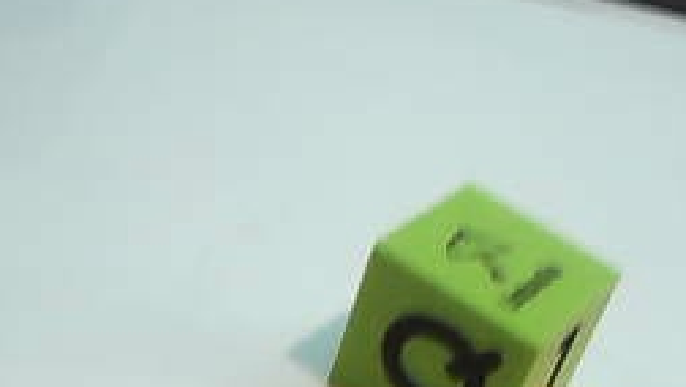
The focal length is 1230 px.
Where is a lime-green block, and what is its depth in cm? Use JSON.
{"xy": [475, 314], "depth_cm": 30.9}
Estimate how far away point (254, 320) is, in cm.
36.2
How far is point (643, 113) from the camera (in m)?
0.55
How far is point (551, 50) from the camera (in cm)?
57.5
